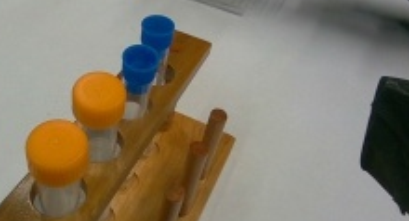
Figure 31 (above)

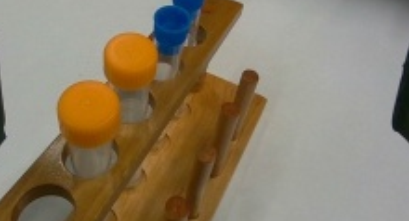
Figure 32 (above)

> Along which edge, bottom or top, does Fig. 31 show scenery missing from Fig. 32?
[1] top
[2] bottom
1
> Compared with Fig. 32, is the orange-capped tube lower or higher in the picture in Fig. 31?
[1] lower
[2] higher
1
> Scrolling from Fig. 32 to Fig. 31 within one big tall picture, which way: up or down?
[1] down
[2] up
2
